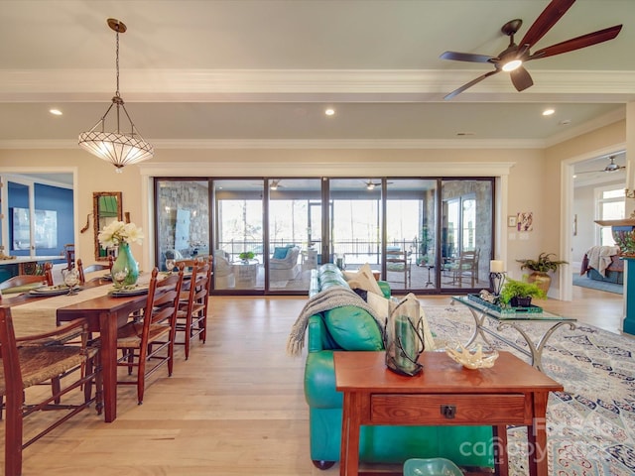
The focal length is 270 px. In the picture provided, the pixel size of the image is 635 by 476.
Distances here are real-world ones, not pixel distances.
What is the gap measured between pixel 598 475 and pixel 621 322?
3.08 m

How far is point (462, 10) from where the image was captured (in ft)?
7.02

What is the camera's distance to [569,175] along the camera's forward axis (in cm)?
486

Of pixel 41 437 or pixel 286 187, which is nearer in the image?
pixel 41 437

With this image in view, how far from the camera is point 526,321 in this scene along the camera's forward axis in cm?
231

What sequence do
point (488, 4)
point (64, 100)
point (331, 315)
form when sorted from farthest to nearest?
point (64, 100) > point (488, 4) > point (331, 315)

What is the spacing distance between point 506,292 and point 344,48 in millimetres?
2706

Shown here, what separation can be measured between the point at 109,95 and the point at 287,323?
3.42 metres

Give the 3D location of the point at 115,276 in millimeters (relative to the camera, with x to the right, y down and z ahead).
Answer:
(-1611, 305, 2182)

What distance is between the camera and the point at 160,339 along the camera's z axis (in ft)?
10.7

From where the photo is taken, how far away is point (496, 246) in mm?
5340

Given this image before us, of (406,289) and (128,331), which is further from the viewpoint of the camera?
(406,289)

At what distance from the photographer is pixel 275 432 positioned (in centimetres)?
175

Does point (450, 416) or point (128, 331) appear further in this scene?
point (128, 331)

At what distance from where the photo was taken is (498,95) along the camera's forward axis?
3045 millimetres

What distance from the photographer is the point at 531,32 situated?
77.5 inches

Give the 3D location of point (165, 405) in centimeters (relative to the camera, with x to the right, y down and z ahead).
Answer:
(-113, 124, 203)

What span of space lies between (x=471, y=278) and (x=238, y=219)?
496 centimetres

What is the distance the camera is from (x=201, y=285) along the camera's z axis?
3180 millimetres

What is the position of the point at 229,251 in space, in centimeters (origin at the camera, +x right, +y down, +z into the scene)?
(-182, 28, 566)

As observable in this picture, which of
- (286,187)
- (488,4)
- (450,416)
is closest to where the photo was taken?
(450,416)

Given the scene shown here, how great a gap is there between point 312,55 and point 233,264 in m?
4.15

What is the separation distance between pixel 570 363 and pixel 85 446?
12.8 ft
